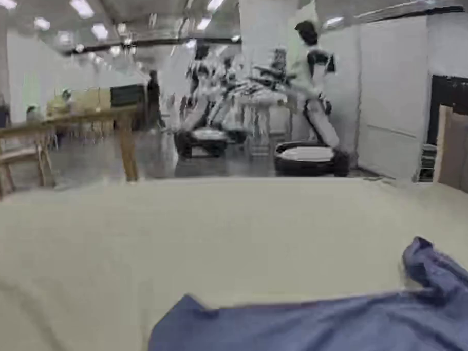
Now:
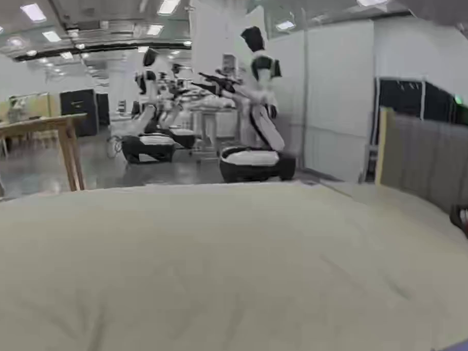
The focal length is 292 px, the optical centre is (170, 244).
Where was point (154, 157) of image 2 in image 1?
[207, 151]
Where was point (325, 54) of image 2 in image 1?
[377, 50]
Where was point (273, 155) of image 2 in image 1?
[328, 152]
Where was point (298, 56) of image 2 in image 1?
[351, 52]
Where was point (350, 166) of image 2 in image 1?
[403, 164]
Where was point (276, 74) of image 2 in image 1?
[331, 69]
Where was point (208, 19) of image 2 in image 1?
[258, 13]
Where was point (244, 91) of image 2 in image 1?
[299, 86]
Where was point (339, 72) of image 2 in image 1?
[392, 68]
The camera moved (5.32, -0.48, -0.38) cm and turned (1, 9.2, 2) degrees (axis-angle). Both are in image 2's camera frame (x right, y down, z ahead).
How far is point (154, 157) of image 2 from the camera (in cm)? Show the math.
Match in image 1: (207, 151)
Lens distortion: small
Corrected for the turn = (207, 151) rotated by (-1, -9.2, -2) degrees = (157, 157)
Parallax in x = 157 - 154 = 3 px, too small to triangulate
Depth by eye ≈ 372.6 cm
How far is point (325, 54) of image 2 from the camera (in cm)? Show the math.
Match in image 1: (377, 50)
Lens distortion: too large to triangulate
Depth by eye ≈ 248.1 cm
